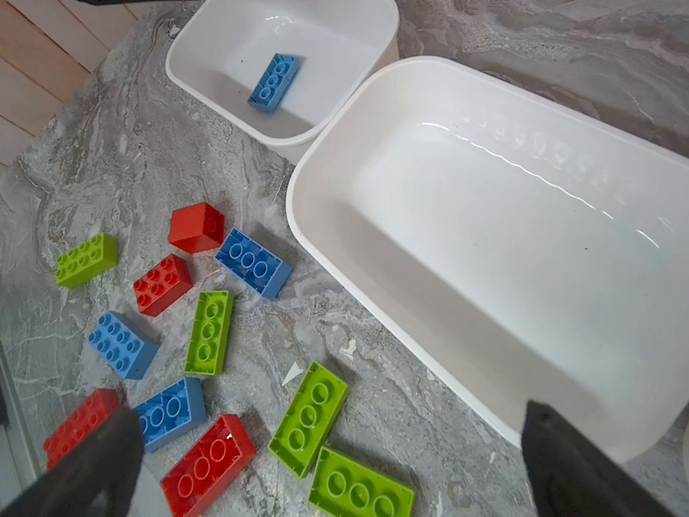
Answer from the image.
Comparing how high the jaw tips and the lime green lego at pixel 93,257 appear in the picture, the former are lower.
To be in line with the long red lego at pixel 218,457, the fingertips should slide 3.4 inches to the left.
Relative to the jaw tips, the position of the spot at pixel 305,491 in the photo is lower.
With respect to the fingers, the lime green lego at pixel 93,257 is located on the left.
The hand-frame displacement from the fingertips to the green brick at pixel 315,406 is 0.6 inches to the left, 6.2 inches down and 5.1 inches forward.
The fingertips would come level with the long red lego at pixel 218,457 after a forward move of 4.5 inches.
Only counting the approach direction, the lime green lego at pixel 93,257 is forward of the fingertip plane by 11.1 inches.
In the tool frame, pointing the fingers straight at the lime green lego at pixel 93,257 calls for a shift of 10.2 inches to the left and 5.6 inches down.
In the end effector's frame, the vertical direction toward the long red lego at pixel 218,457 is down.
